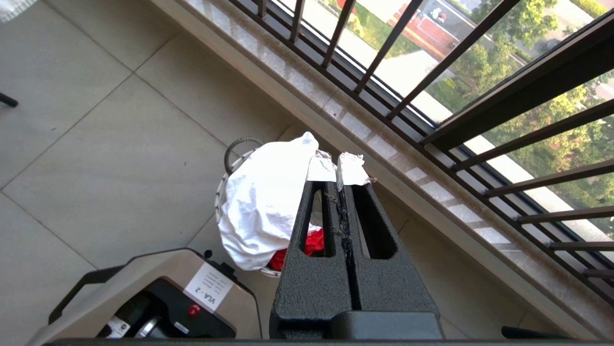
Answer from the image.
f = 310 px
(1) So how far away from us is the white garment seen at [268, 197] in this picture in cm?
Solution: 72.2 centimeters
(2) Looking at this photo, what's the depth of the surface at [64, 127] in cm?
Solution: 98.4 centimeters
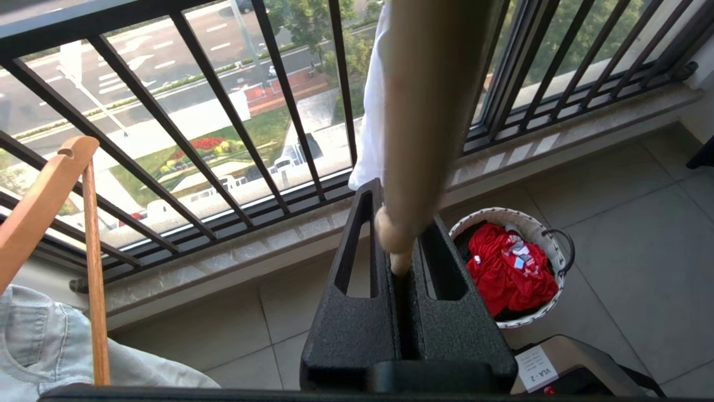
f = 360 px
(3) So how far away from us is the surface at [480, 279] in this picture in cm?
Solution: 99.5 centimeters
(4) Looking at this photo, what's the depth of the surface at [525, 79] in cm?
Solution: 109.7 centimeters
